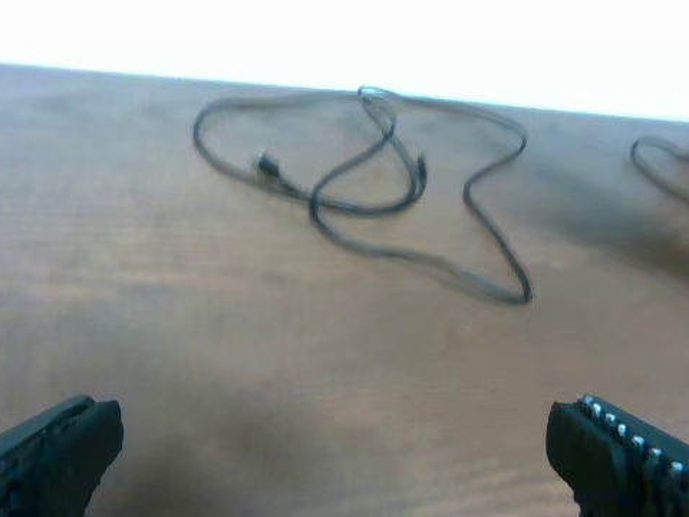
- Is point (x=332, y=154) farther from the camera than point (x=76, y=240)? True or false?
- true
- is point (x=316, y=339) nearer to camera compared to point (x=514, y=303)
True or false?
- true
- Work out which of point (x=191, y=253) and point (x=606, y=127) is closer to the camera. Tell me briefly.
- Depth-wise, of point (x=191, y=253) and point (x=606, y=127), the nearer is point (x=191, y=253).
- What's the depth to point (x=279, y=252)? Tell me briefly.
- The camera is separated from point (x=279, y=252) by 0.337m.
